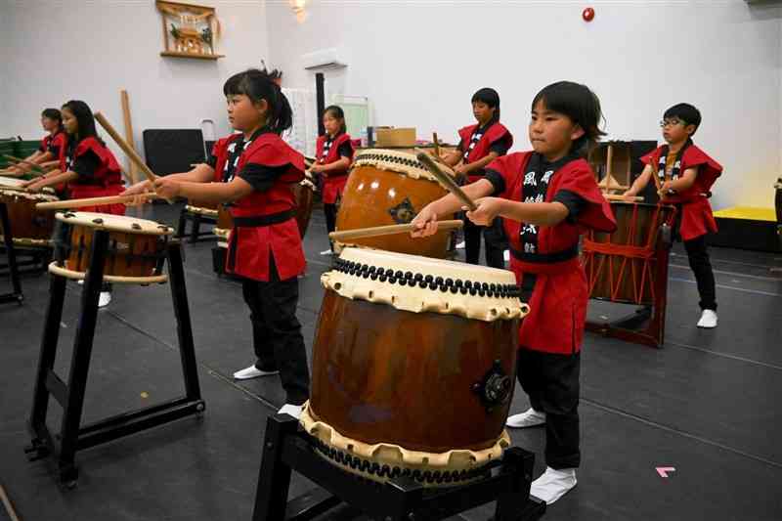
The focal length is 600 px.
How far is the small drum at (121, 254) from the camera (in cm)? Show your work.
Opposite edges: (55, 217), (173, 231)
Physical size ≈ 36.0 cm
Apparent size = sqrt((173 - 55)^2 + (231 - 217)^2) = 119 px
Distance from the camera = focal length * physical size / apparent size = 600 * 36.0 / 119 = 181.5 cm
